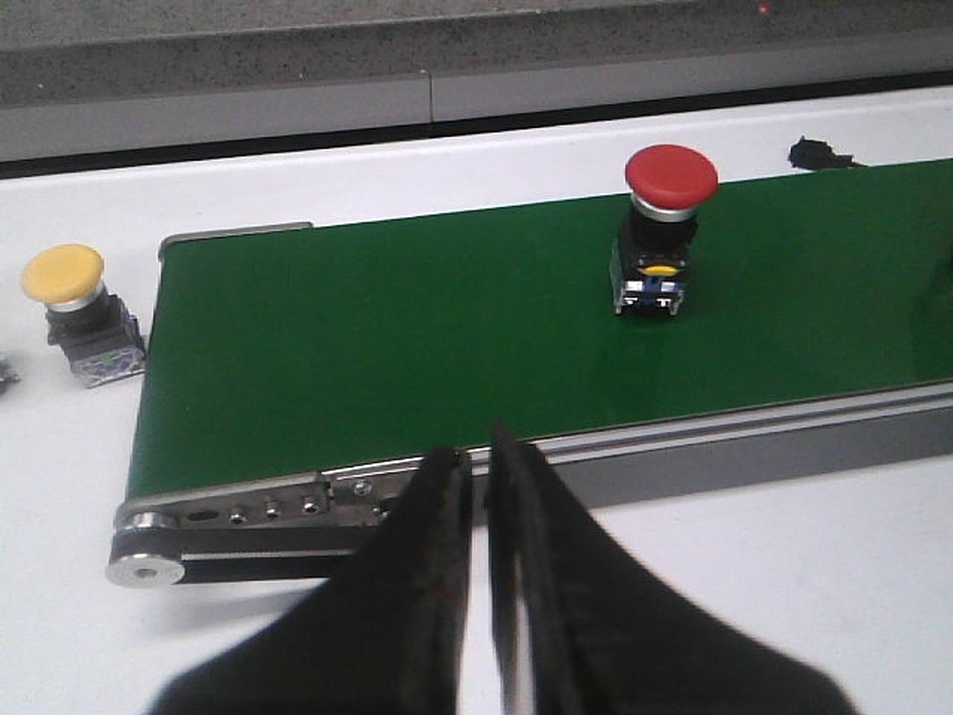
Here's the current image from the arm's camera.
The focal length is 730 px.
Edge to edge, the red-capped button @ 673,178 spans 3.6 centimetres.
From the lens, the yellow button @ 64,274 is about 36.4 centimetres away.
